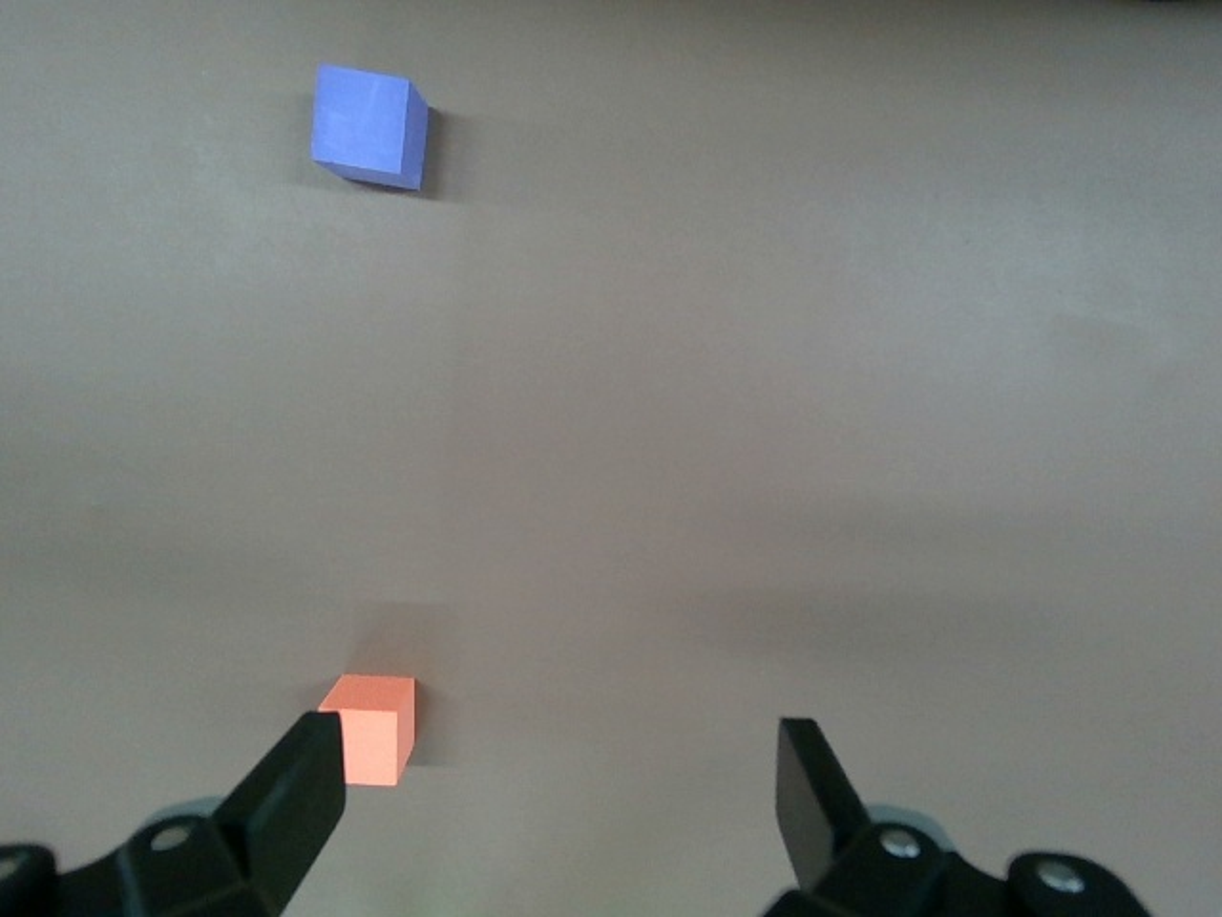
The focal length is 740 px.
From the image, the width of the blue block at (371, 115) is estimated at 7 centimeters.
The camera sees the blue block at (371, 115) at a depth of 49 centimeters.
